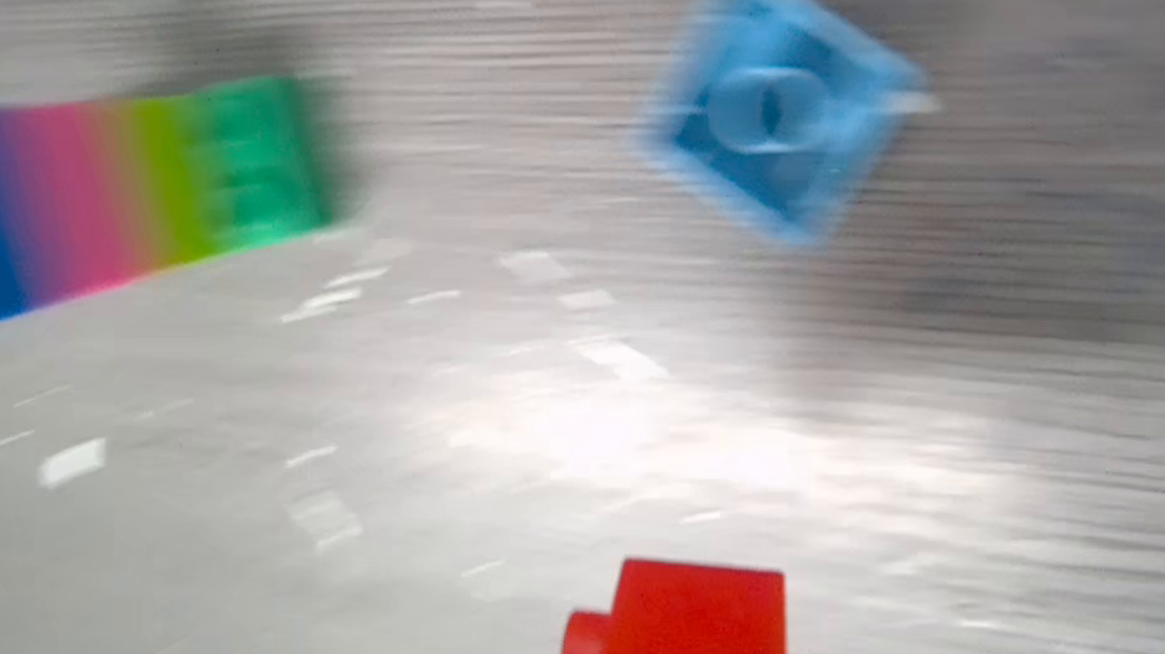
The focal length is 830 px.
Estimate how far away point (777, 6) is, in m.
0.134
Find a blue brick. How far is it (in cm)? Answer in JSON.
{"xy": [770, 123], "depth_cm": 13.9}
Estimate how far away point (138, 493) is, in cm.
22.9
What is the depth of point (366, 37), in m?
0.182
